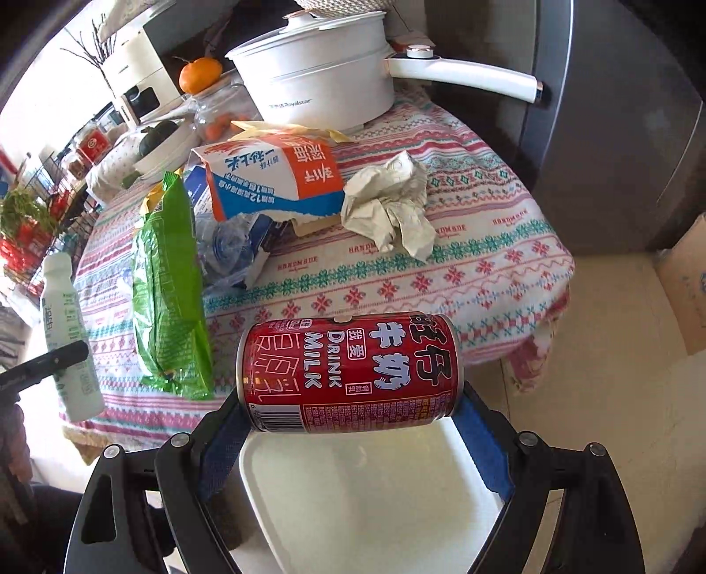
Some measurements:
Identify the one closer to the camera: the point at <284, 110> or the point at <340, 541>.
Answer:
the point at <340, 541>
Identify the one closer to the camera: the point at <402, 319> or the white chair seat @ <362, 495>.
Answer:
the point at <402, 319>
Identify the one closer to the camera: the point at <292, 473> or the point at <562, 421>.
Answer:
the point at <292, 473>
